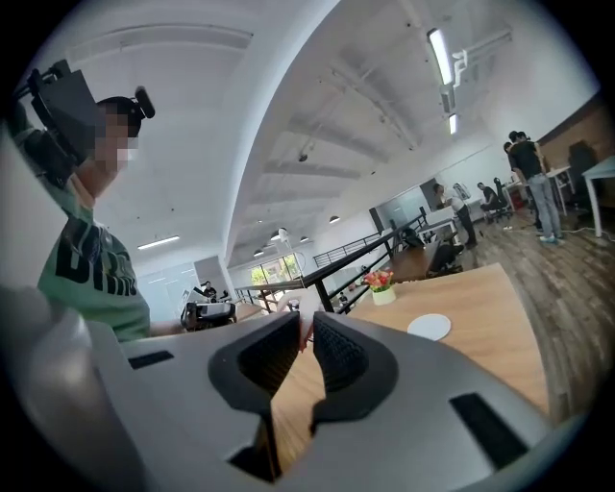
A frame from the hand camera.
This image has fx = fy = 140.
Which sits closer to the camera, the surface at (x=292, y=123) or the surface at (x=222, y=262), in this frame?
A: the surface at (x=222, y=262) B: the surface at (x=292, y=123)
B: the surface at (x=292, y=123)
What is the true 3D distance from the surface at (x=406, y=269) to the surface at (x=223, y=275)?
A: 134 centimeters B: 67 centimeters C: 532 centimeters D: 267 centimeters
C: 532 centimeters
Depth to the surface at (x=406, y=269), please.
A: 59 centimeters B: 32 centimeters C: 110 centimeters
C: 110 centimeters
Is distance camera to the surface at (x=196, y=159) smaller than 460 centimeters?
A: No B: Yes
B: Yes
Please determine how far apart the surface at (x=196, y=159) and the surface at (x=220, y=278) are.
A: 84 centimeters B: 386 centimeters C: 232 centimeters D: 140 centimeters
B: 386 centimeters
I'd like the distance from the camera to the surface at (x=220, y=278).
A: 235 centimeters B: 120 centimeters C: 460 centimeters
C: 460 centimeters
